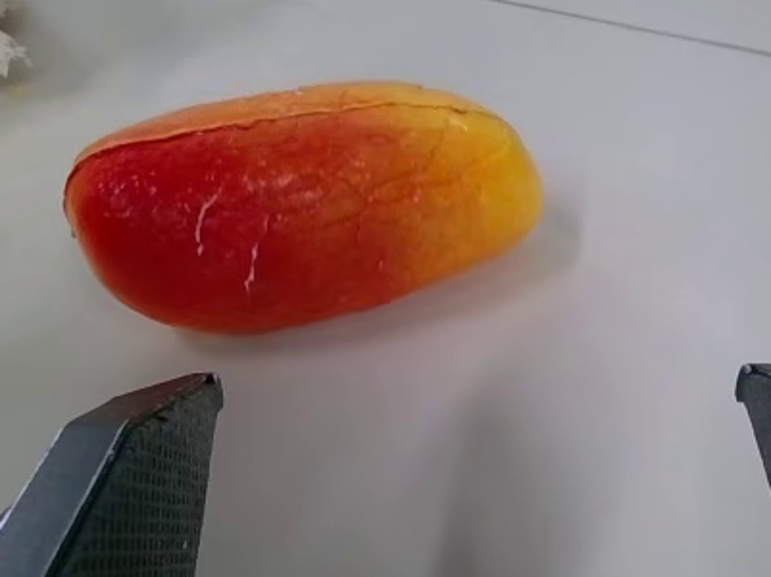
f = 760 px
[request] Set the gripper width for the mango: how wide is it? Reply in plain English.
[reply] The breadth of the mango is about 4.9 cm.
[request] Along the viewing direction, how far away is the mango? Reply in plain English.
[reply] Along the camera's viewing axis, the mango is 15.6 cm out.
